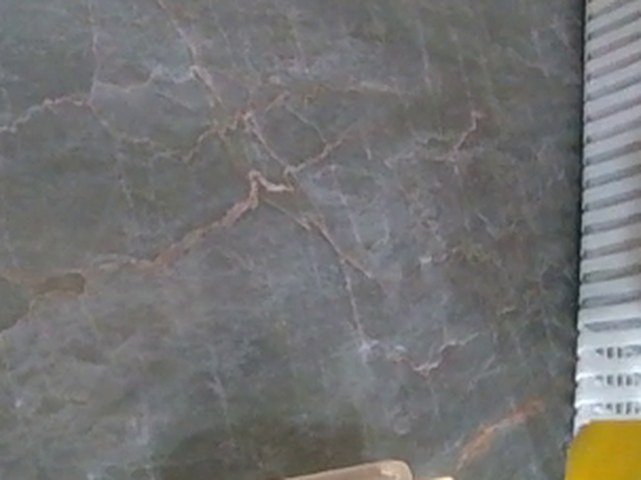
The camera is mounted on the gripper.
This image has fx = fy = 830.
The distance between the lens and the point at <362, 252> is 22.6 cm.
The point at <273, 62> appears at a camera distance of 21.5 cm.
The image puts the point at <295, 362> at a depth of 20.1 cm.
